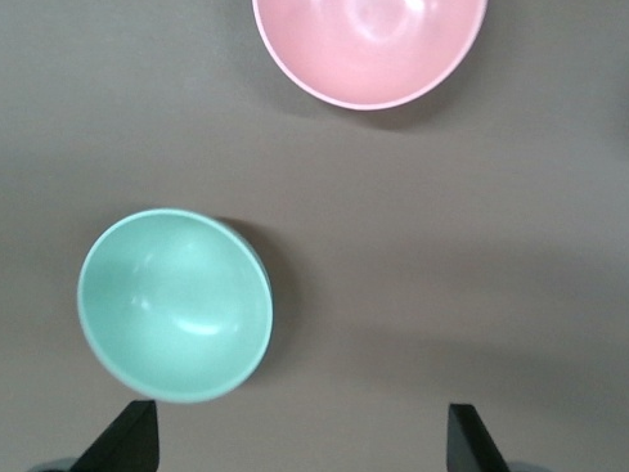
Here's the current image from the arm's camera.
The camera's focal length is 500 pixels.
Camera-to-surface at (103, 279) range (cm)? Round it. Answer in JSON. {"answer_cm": 35}
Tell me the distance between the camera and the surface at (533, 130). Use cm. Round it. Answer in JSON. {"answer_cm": 33}
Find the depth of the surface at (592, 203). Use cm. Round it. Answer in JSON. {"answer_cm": 34}
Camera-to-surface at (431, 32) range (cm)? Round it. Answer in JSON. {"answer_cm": 31}
